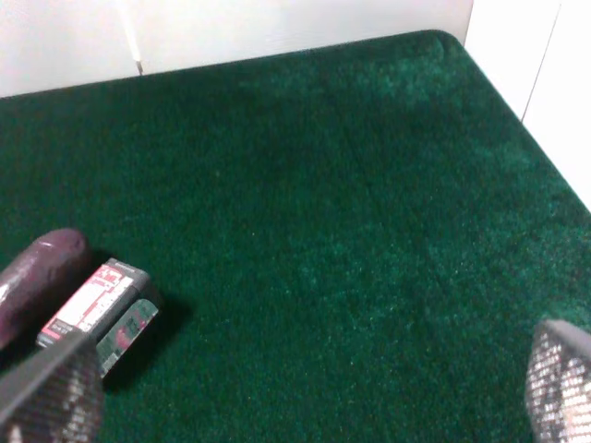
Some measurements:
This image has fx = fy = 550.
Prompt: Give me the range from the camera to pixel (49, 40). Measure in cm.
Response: Roughly 59.4 cm from the viewpoint.

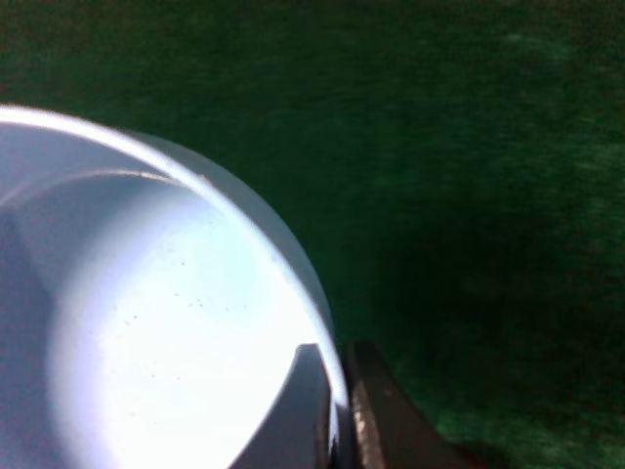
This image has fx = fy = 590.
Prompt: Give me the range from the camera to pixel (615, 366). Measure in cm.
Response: Roughly 29.7 cm from the viewpoint.

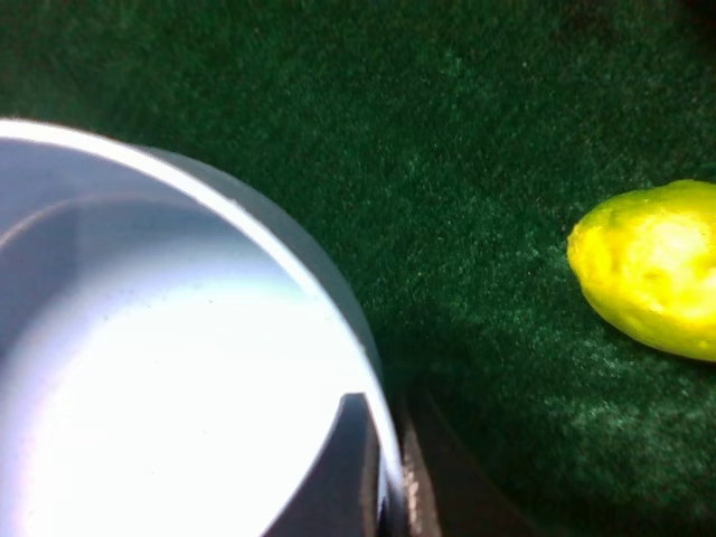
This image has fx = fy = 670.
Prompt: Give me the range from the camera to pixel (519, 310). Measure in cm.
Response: Roughly 28.7 cm from the viewpoint.

